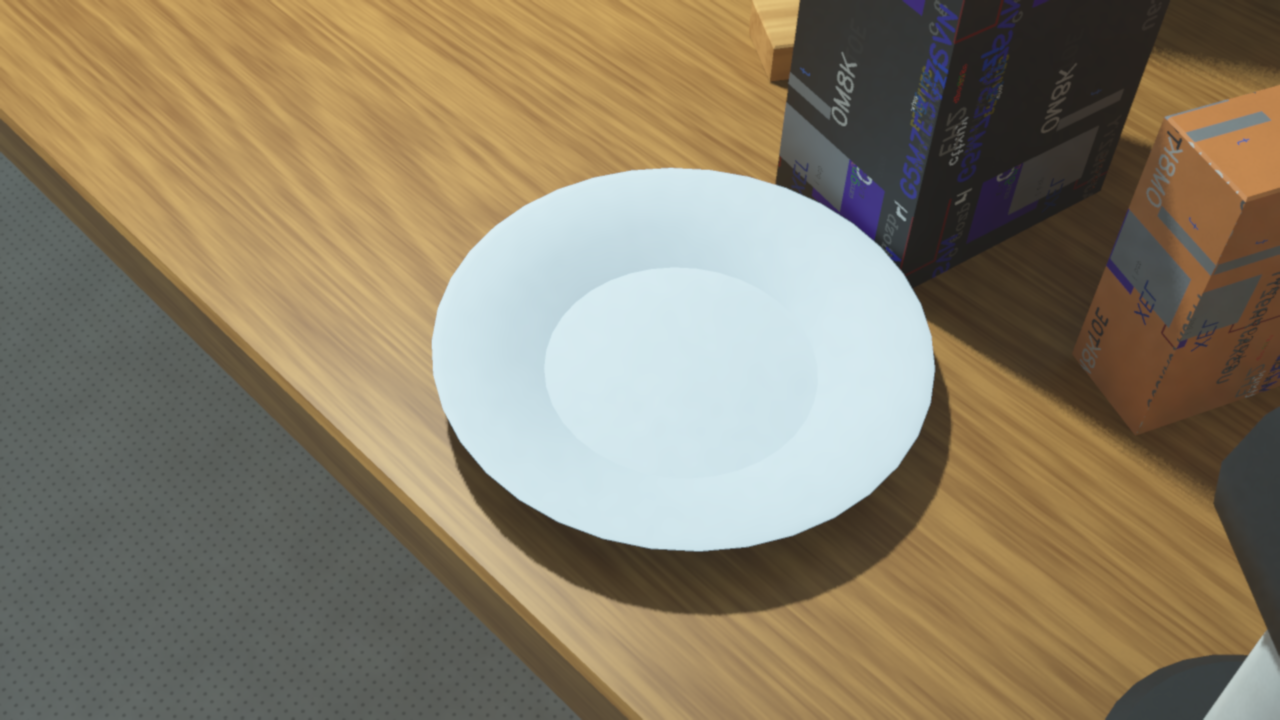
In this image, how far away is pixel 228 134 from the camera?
510 millimetres

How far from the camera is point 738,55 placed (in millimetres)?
546

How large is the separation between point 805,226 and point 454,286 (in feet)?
0.37

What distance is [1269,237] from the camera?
0.38 metres

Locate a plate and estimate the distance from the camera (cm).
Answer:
(683, 359), 44.4 cm

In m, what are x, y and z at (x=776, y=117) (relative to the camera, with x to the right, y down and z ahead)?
(0.049, -0.087, 0.524)

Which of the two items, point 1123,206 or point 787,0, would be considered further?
point 787,0

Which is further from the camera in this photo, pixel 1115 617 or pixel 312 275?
pixel 312 275

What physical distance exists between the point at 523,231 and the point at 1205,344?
205 millimetres

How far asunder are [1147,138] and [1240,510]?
11.12 inches

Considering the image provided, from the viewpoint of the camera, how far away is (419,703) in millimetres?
1113

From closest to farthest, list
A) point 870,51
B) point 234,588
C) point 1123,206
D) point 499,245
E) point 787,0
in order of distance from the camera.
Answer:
point 870,51, point 499,245, point 1123,206, point 787,0, point 234,588

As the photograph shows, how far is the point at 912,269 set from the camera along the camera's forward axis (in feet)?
1.51

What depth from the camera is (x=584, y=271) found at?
1.518 feet

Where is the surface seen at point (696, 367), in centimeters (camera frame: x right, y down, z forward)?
(1.7, 0.2, 44.2)

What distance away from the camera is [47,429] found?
1.27 m

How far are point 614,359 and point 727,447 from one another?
46 mm

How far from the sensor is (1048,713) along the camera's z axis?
14.82 inches
